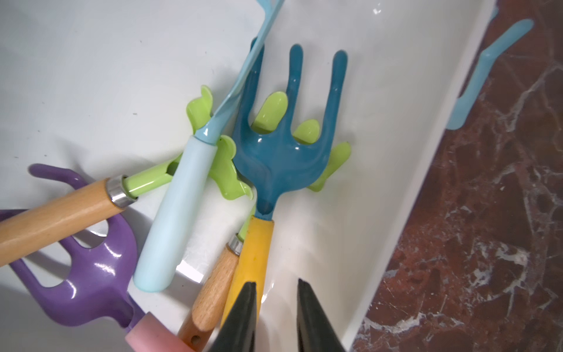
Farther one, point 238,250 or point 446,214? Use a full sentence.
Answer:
Of point 238,250 and point 446,214, the camera is farther from point 446,214.
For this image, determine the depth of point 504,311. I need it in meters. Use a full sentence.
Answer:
Seen from the camera, point 504,311 lies at a depth of 0.232 m.
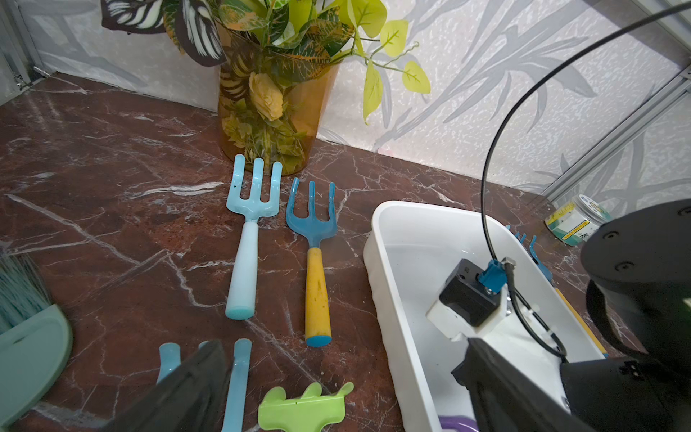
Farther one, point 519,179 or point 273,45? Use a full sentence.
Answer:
Of point 519,179 and point 273,45, the camera is farther from point 519,179.
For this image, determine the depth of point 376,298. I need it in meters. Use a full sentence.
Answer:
Seen from the camera, point 376,298 lies at a depth of 0.286 m.
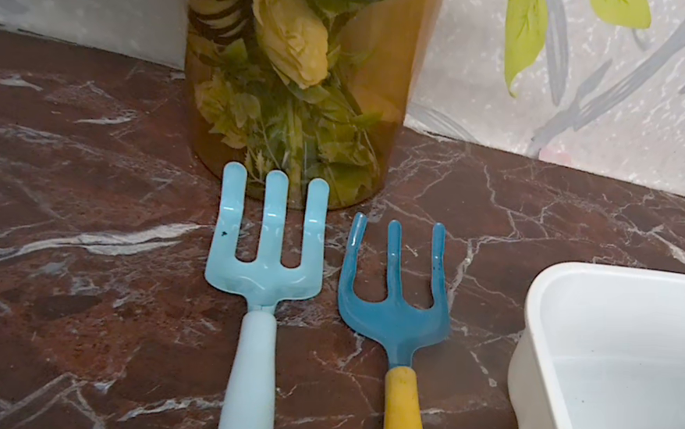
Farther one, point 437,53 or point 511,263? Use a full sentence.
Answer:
Of point 437,53 and point 511,263, the camera is farther from point 437,53.
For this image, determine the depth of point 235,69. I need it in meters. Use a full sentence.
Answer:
Seen from the camera, point 235,69 lies at a depth of 0.361 m.
